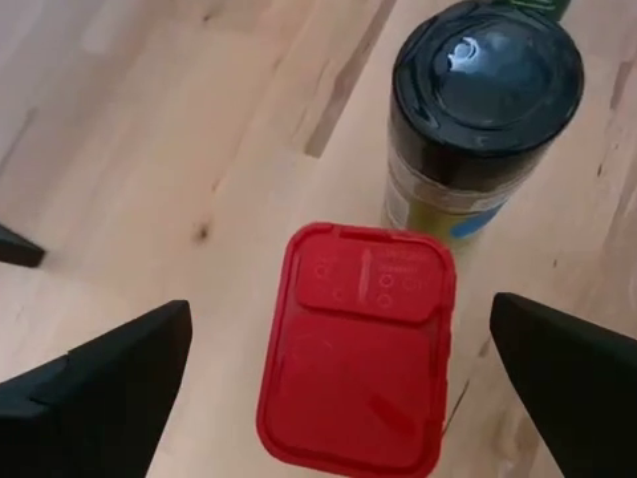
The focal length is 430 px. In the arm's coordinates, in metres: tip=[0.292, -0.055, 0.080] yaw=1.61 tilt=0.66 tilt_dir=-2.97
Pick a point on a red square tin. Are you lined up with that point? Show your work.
Red square tin: at (356, 348)
Where the gripper would land if lowered straight down: (339, 323)
Offset right in the image ≈ 0.004 m
Offset up in the image ≈ -0.007 m
Image right, in the arm's axes = (cos(yaw), sin(yaw)) = (cos(1.61), sin(1.61)) = (-0.039, 0.999)
Image up, in the arm's axes = (-sin(yaw), cos(yaw)) = (-0.999, -0.039)
Move = offset right * image right + offset up * image up = 0.004 * (-0.039, 0.999) + (-0.007) * (-0.999, -0.039) = (0.007, 0.004) m
Target = tip + move = (0.292, -0.055) + (0.007, 0.004) = (0.299, -0.051) m
Distance to move = sqrt(0.007^2 + 0.004^2) = 0.008 m
Lined up (within 0.02 m)? 0.008 < 0.02, so yes
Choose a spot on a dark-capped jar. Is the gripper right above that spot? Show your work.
Dark-capped jar: at (482, 113)
Where the gripper would land if lowered straight down: (339, 323)
Offset right in the image ≈ 0.036 m
Offset up in the image ≈ 0.046 m
Image right, in the arm's axes = (cos(yaw), sin(yaw)) = (cos(1.61), sin(1.61)) = (-0.039, 0.999)
Image up, in the arm's axes = (-sin(yaw), cos(yaw)) = (-0.999, -0.039)
Move = offset right * image right + offset up * image up = 0.036 * (-0.039, 0.999) + 0.046 * (-0.999, -0.039) = (-0.047, 0.034) m
Target = tip + move = (0.292, -0.055) + (-0.047, 0.034) = (0.245, -0.021) m
Distance to move = sqrt((-0.047)^2 + 0.034^2) = 0.058 m
Lined up (within 0.02 m)? 0.058 >= 0.02, so no
